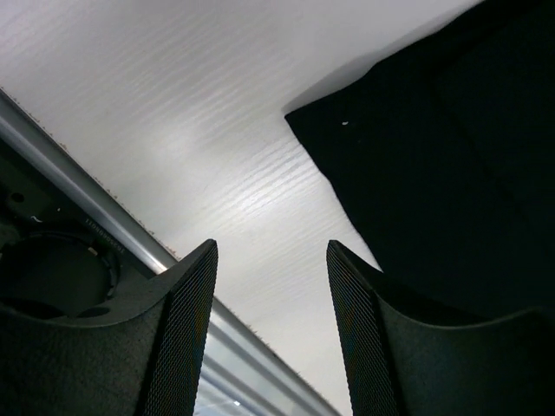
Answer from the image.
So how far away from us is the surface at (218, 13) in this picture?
168 millimeters

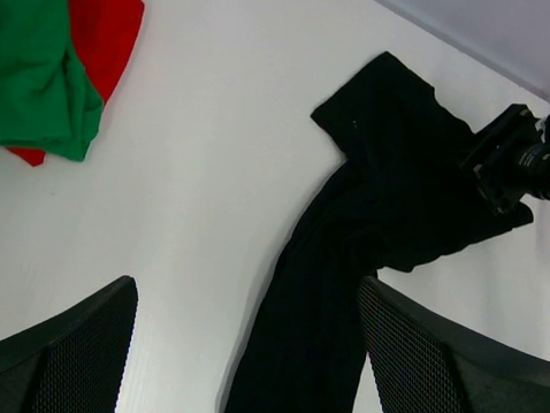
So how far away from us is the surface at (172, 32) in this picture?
506 millimeters

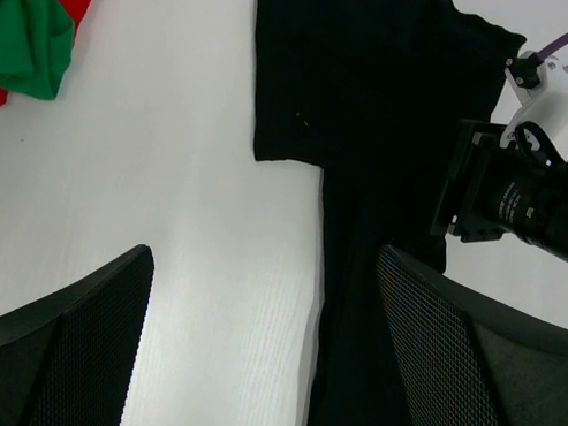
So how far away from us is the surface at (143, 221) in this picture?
373 millimeters

